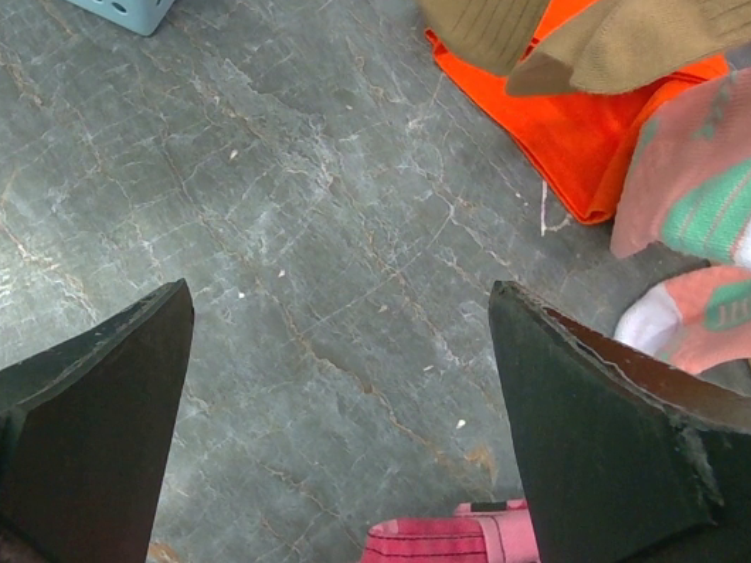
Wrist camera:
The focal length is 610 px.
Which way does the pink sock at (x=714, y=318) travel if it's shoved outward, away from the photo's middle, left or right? right
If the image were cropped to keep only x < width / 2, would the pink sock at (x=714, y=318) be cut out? yes
